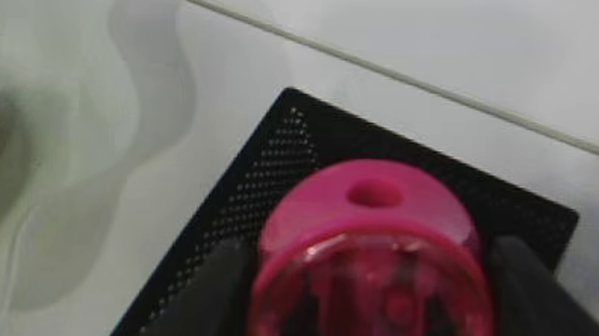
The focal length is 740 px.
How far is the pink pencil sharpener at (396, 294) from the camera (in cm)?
9.9
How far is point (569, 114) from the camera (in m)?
0.282
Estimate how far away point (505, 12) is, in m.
0.309
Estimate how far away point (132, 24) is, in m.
0.330
